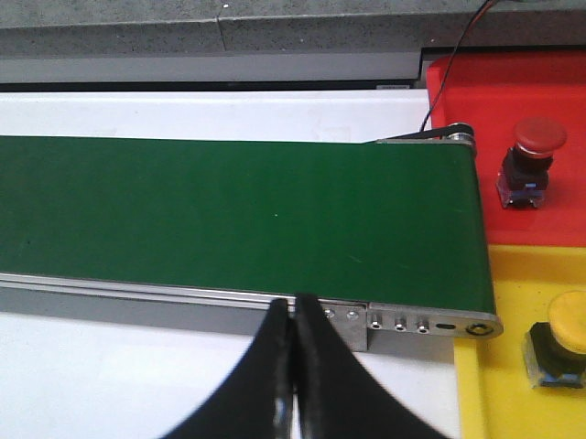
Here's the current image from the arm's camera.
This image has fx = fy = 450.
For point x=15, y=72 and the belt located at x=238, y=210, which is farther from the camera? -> Point x=15, y=72
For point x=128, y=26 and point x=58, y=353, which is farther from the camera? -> Point x=128, y=26
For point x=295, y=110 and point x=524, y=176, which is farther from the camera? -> Point x=295, y=110
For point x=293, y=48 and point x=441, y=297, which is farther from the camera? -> Point x=293, y=48
